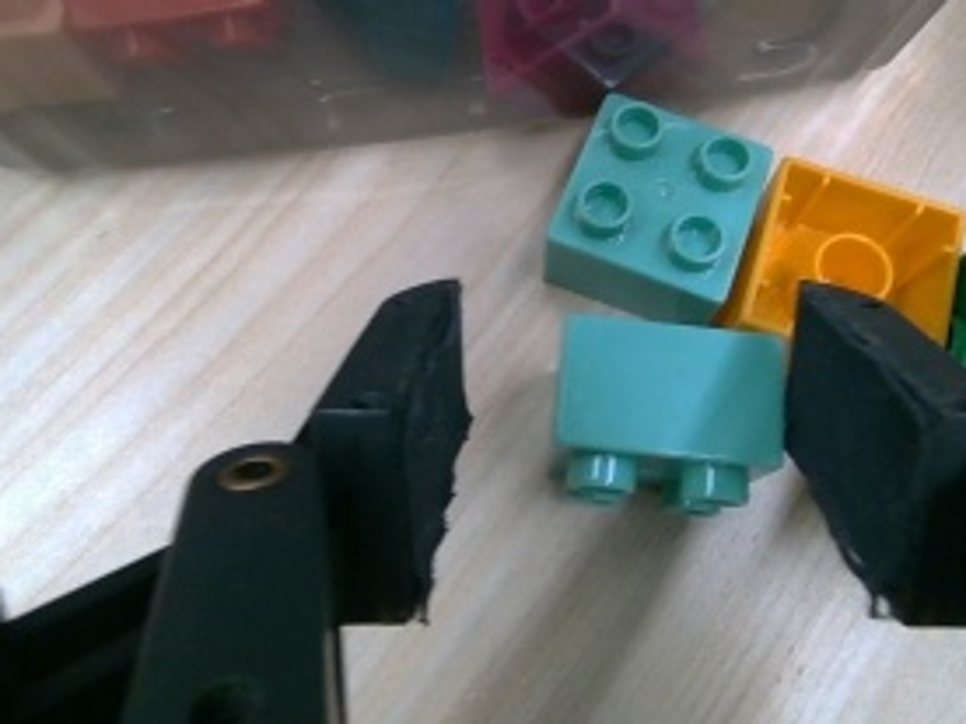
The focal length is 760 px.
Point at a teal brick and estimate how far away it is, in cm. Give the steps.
Pixel: (670, 421)
Endpoints: (558, 405), (781, 429)
Apparent size = √((781 − 558)² + (429 − 405)²) = 224 px
Actual size ≈ 2.9 cm
Distance = focal length × actual size / apparent size = 760 × 2.9 / 224 = 9.8 cm
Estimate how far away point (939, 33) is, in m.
0.169
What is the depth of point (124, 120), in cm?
13.2
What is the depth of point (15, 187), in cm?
14.7
